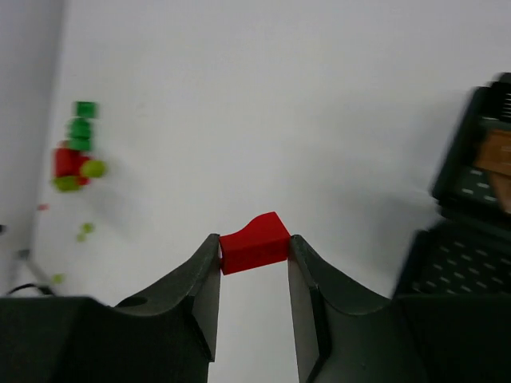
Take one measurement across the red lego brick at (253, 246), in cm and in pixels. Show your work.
Actual size ~ 2.0 cm
Edge pixels: (248, 223), (259, 266)
Size in pixels = sqrt((259 - 248)**2 + (266 - 223)**2) = 44 px
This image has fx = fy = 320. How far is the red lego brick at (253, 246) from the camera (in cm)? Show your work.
Distance = focal length * actual size / size in pixels = 320 * 2.0 / 44 = 14.5 cm
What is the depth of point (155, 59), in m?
0.513
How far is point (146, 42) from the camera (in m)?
0.525
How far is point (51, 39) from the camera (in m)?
0.760
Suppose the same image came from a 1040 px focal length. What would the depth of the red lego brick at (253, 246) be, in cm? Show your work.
Distance = focal length * actual size / size in pixels = 1040 * 2.0 / 44 = 47.3 cm
